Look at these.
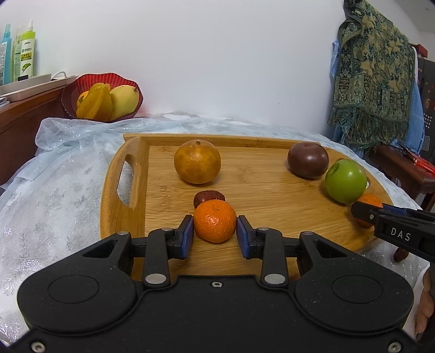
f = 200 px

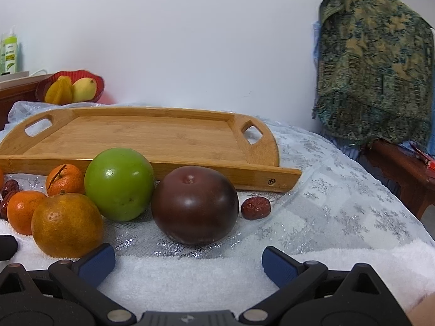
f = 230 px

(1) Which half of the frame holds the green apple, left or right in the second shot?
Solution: Left
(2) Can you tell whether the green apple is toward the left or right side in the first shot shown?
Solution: Right
